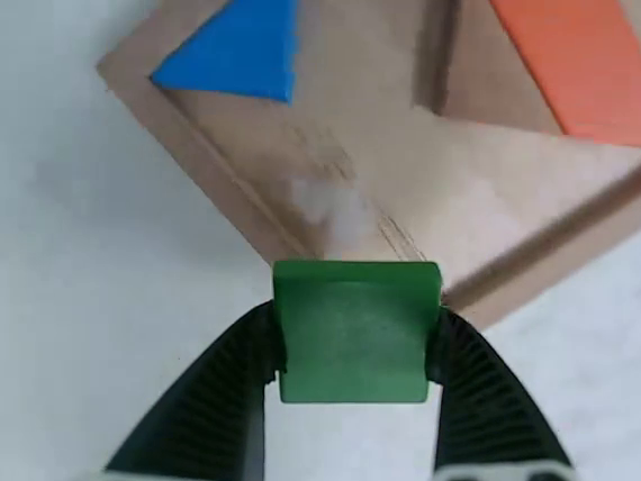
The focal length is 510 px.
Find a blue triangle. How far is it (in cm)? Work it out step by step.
Location: (236, 50)
Endpoints: (181, 44), (294, 51)
Apparent size = sqrt((294 - 181)^2 + (51 - 44)^2) = 113 px
True size ≈ 3.1 cm
Distance from the camera = focal length * true size / apparent size = 510 * 3.1 / 113 = 14.0 cm
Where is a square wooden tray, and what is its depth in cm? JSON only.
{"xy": [337, 192], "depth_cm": 16.0}
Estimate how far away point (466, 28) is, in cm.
14.3
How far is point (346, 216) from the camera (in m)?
0.163
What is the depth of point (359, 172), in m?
0.158
